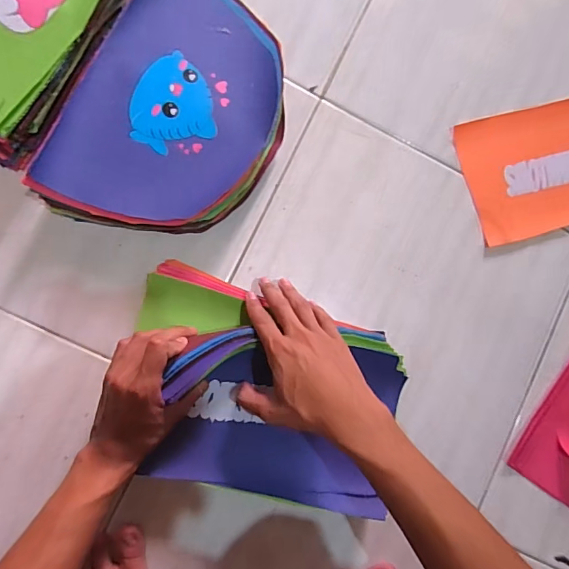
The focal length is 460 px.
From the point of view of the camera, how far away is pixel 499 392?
0.576 meters

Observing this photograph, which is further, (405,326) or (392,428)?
(405,326)

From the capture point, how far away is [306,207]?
0.562 meters

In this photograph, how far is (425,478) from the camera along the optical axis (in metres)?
0.381

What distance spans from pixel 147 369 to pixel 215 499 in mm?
212

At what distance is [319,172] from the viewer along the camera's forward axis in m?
0.573

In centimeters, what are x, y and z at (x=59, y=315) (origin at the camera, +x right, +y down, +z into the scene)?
(-25.7, 3.7, 51.5)

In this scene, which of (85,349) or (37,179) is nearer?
(37,179)

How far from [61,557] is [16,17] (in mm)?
536

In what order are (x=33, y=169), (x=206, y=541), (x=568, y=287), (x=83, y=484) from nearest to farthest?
(x=83, y=484) < (x=33, y=169) < (x=206, y=541) < (x=568, y=287)

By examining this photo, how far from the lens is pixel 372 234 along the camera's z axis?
1.891 feet

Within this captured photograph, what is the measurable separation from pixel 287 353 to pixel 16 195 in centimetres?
36.0

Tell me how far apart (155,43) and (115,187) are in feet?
0.545

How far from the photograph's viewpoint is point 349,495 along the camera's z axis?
0.490 m

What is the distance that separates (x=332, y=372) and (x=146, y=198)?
10.74 inches

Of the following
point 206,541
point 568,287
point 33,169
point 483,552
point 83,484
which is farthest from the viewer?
point 568,287

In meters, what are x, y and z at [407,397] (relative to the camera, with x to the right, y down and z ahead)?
(0.151, 0.140, 0.564)

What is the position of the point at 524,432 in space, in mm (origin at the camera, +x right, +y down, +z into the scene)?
(301, 187, 578)

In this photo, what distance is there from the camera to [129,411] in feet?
1.370

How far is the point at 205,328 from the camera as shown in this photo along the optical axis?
1.701ft

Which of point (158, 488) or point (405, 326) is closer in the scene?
point (158, 488)

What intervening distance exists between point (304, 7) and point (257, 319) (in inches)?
15.86

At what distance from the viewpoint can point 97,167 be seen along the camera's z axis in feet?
1.586
